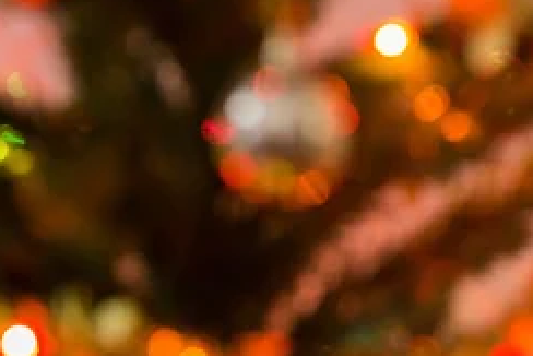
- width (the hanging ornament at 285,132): 6.5 cm
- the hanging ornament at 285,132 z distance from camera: 79.1 cm
